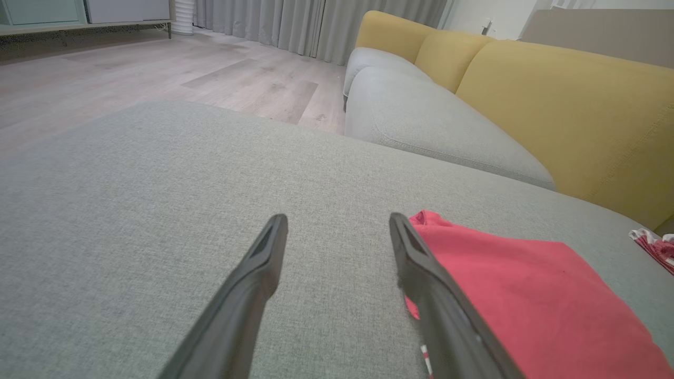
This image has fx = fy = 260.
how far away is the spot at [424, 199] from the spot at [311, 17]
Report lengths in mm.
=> 3622 millimetres
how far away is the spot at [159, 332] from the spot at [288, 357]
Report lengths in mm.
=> 80 millimetres
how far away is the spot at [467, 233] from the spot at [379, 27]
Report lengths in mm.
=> 2807 millimetres
